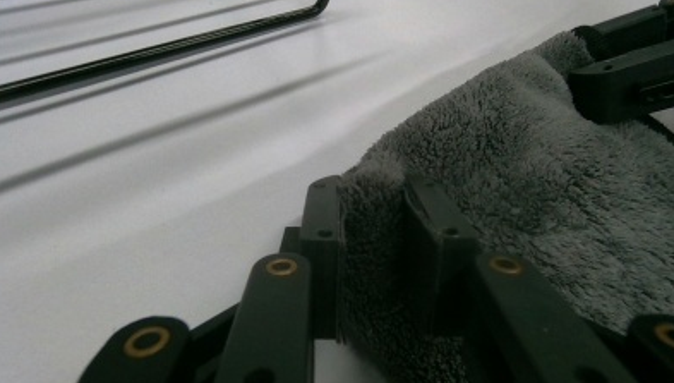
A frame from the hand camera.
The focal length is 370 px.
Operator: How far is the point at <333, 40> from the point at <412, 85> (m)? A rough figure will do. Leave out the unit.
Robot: 0.04
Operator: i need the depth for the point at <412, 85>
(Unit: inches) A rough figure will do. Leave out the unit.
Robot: 6
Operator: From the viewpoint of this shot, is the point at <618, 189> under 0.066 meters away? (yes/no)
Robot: No
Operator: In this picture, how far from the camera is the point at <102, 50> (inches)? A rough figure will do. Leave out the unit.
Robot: 4
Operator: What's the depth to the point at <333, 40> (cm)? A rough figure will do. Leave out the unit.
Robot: 14
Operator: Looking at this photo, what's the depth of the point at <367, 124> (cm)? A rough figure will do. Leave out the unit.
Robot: 13
